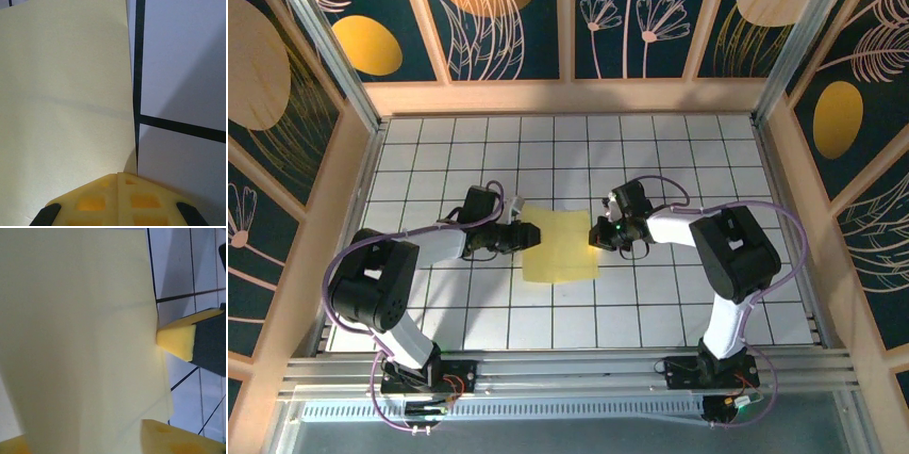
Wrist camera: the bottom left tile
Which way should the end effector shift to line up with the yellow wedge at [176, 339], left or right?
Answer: right
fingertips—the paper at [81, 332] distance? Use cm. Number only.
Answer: 6.8
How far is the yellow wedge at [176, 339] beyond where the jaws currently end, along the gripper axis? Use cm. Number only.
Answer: 10.5
